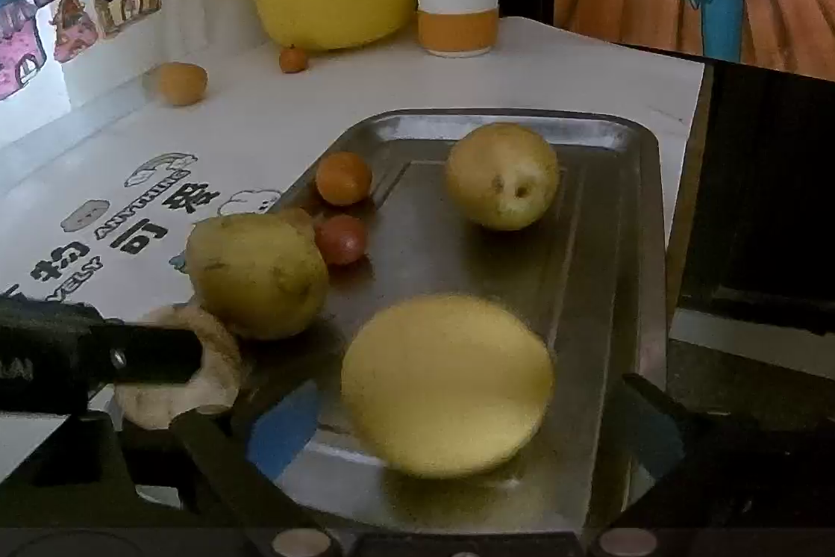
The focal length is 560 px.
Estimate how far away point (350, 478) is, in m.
0.171
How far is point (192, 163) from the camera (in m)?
0.369
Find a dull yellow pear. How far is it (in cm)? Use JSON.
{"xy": [502, 176], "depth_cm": 24.3}
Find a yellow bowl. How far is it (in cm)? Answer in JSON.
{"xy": [329, 3], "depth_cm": 47.8}
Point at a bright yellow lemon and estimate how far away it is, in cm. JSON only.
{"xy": [446, 385], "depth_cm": 13.1}
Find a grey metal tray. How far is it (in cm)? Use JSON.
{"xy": [615, 212], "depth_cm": 28.4}
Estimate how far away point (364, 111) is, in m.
0.421
